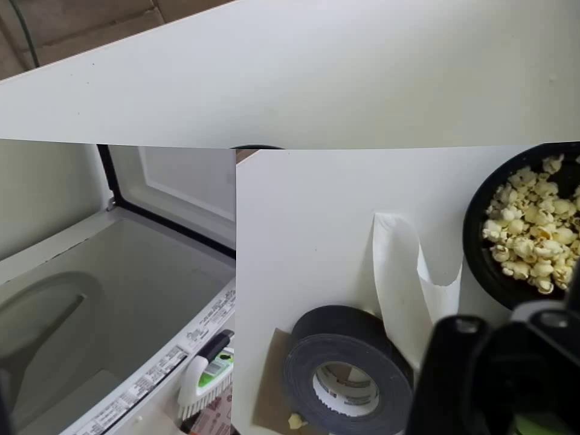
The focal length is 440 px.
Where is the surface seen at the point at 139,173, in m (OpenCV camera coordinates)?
(-0.144, -0.043, 0.433)

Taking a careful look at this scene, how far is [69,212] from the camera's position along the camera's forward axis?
42.6 cm

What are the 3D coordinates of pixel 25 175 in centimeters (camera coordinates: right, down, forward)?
(-23.3, -3.7, 40.3)

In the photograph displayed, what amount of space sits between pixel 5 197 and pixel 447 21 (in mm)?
471

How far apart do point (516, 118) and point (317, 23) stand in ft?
0.96

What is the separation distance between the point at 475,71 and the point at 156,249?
0.41m

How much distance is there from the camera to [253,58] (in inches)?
16.81

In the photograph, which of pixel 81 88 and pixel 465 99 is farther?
pixel 465 99

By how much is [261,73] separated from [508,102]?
316mm

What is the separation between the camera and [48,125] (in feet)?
1.29

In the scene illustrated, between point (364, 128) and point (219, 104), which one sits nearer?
point (219, 104)

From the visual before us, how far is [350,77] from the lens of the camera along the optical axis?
0.46 meters

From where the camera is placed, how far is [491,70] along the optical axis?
51.4cm

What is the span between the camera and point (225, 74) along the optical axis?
42.4 centimetres

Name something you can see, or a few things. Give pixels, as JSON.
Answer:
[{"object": "tape roll", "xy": [344, 349]}]

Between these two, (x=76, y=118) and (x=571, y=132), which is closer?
(x=76, y=118)

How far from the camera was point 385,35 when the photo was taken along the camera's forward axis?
459 millimetres

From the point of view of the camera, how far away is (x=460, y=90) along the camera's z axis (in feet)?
1.68
